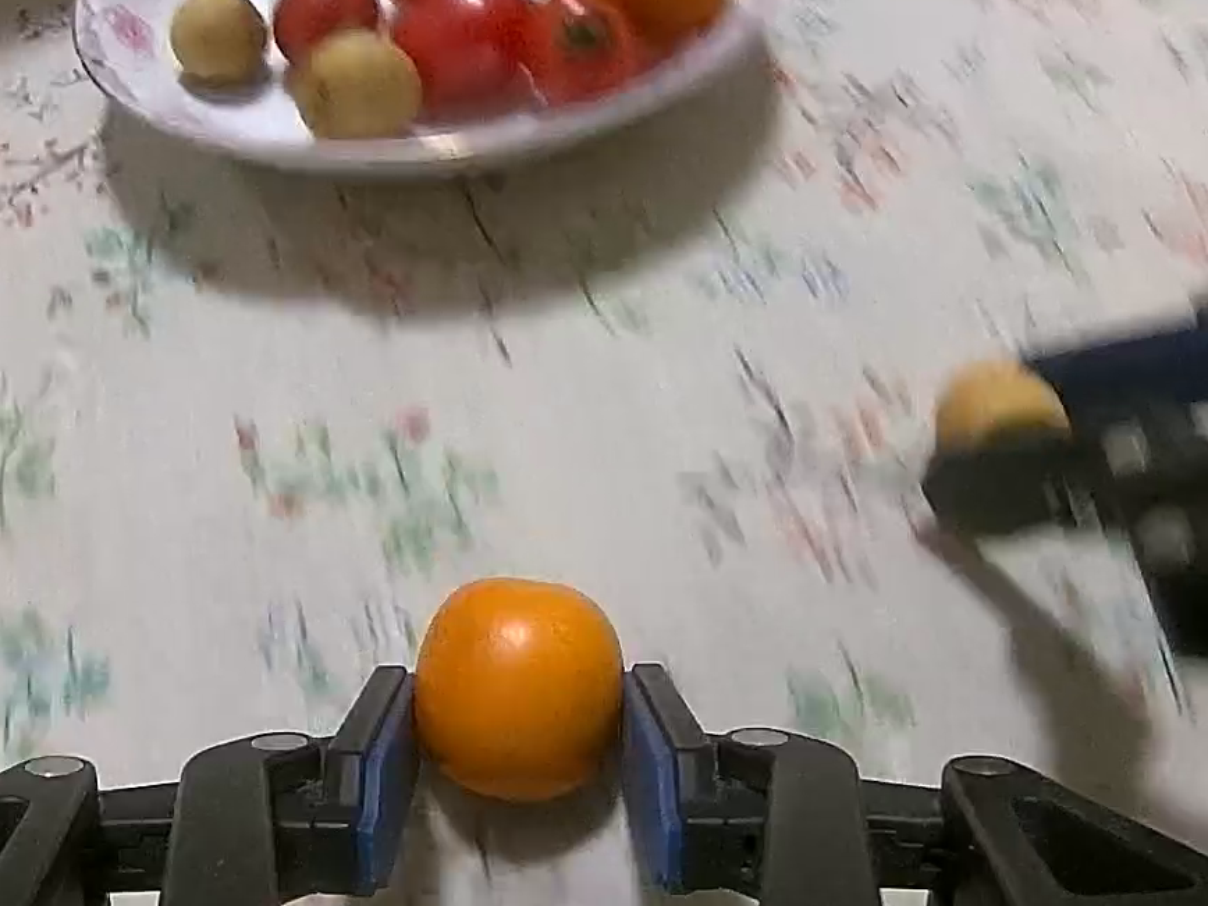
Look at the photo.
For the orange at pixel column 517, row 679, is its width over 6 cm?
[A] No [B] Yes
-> [A]
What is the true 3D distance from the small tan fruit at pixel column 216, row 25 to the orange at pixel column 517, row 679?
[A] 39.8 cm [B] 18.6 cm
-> [B]
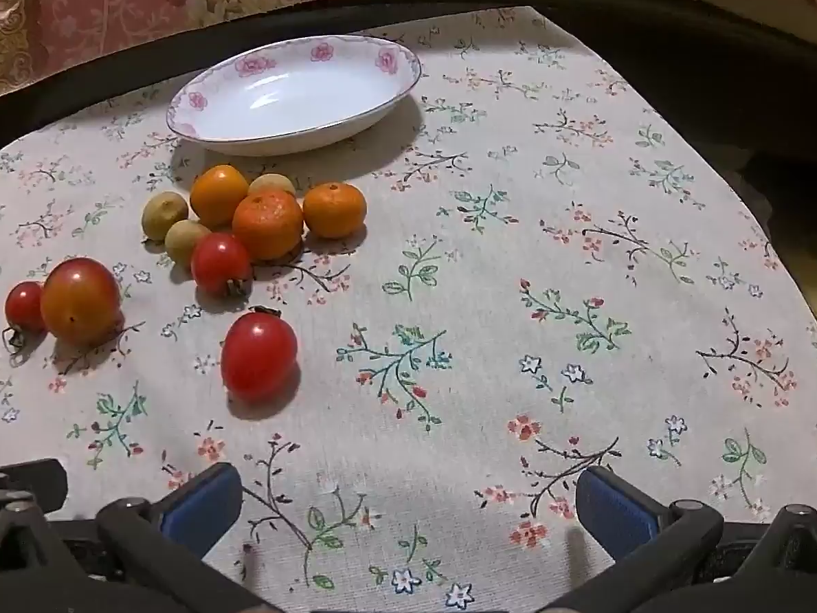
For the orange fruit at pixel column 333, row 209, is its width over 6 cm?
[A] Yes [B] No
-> [B]
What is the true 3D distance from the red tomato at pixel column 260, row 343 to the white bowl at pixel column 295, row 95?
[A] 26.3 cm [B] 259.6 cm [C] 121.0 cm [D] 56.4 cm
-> [A]
